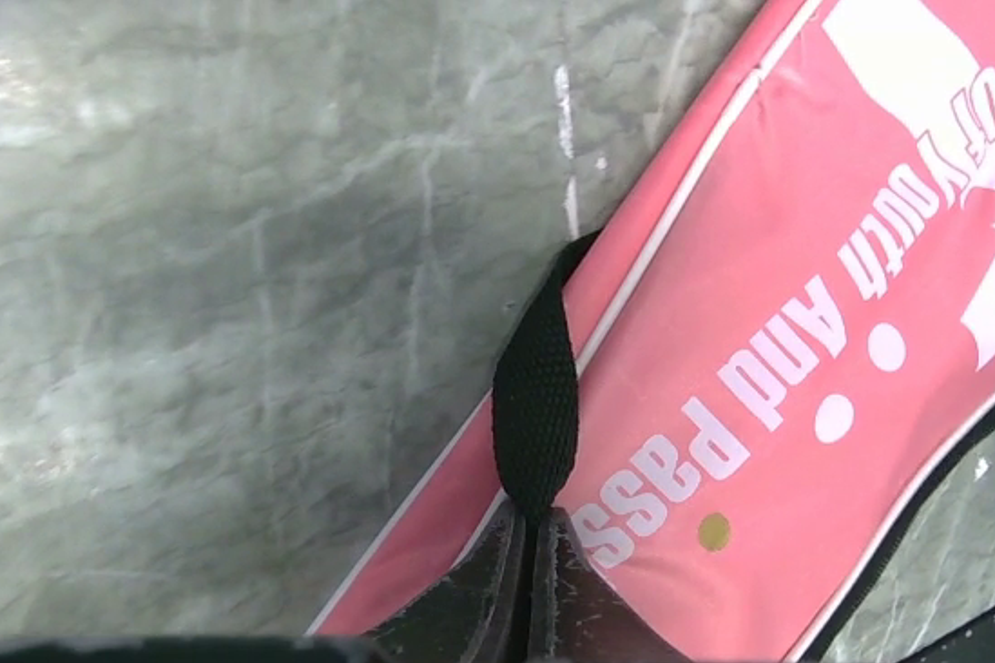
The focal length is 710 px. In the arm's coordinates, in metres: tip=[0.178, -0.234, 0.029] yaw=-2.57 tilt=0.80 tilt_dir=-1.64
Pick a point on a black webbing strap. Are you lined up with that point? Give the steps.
Black webbing strap: pixel (535, 397)
Where the gripper would land if lowered straight down: (508, 499)
Gap right in the image ≈ 0.006 m
Gap up in the image ≈ 0.024 m
Image right, in the arm's axes = (cos(yaw), sin(yaw)) = (cos(-2.57), sin(-2.57)) = (-0.841, -0.541)
Image up, in the arm's axes = (-sin(yaw), cos(yaw)) = (0.541, -0.841)
Move = gap right * image right + gap up * image up = 0.006 * (-0.841, -0.541) + 0.024 * (0.541, -0.841) = (0.008, -0.023) m
Goal = tip + move = (0.178, -0.234) + (0.008, -0.023) = (0.186, -0.257) m
Length of the move = sqrt(0.008^2 + (-0.023)^2) = 0.024 m
Lined up (within 0.02 m)? 0.024 >= 0.02, so no
